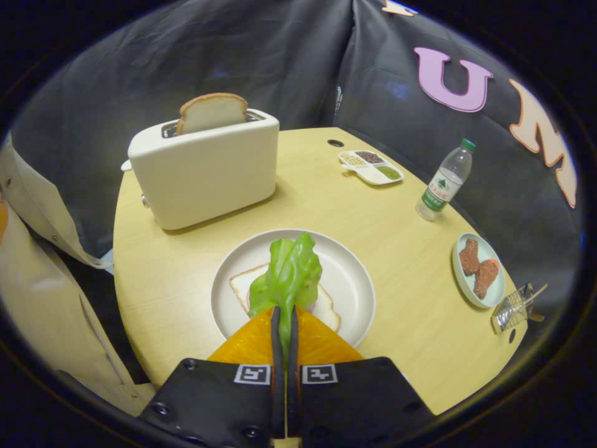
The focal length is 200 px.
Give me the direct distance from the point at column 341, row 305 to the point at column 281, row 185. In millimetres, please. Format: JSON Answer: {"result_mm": 282}
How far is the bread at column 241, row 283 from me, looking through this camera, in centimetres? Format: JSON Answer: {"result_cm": 22.5}
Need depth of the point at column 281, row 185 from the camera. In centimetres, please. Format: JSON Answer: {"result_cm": 40.6}
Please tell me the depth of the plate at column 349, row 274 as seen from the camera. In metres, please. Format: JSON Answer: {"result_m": 0.268}
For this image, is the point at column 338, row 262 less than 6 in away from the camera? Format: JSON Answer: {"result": false}
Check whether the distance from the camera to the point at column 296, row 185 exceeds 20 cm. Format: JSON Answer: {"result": true}
